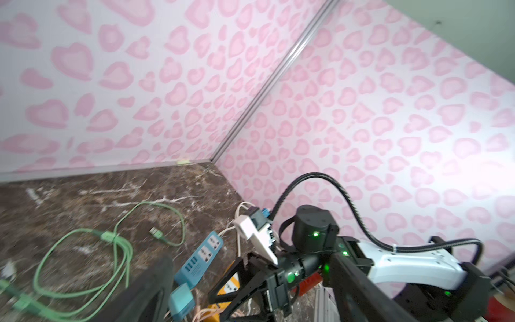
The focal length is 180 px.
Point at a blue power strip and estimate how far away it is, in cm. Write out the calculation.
Position in the image: (194, 269)
Edge pixels: (192, 254), (208, 267)
Span in pixels = √((208 - 192)² + (267 - 254)²) = 21 px
True span ≈ 4.9 cm
Depth = focal length × true span / span in pixels = 180 × 4.9 / 21 = 42.0 cm
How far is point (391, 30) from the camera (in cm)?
65.0
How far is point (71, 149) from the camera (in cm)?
41.2
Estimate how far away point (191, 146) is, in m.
0.761
